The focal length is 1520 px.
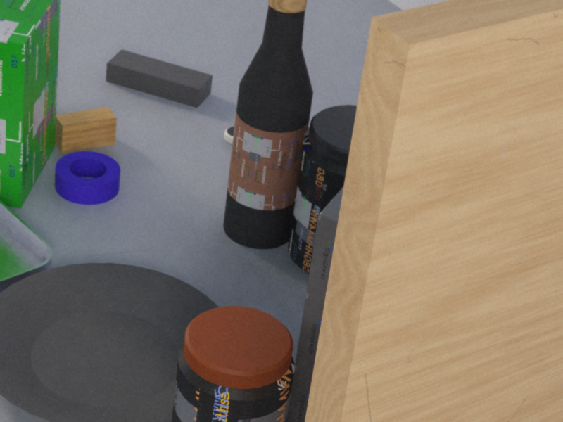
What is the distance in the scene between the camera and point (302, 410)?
1040mm

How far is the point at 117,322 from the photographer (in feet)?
3.824

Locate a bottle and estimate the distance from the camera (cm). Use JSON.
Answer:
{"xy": [269, 133], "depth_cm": 121.0}

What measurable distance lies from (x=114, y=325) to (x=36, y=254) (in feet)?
0.361

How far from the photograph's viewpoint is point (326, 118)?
1211 millimetres

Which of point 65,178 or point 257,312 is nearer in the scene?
point 257,312

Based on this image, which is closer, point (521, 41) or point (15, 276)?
point (521, 41)

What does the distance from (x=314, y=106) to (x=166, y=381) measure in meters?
0.448

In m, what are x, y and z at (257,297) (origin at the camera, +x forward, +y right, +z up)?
(1.218, -0.019, -0.070)

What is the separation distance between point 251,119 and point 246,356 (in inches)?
11.85

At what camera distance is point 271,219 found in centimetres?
125.9

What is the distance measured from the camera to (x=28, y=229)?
122.5cm

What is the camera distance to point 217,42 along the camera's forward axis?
1.570 m

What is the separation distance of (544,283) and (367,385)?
0.285ft

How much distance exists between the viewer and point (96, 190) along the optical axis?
1.292 metres

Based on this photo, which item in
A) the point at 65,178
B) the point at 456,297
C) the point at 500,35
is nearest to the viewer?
the point at 500,35

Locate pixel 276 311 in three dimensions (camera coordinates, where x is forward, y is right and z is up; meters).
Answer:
(1.206, -0.004, -0.080)

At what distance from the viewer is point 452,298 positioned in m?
0.568
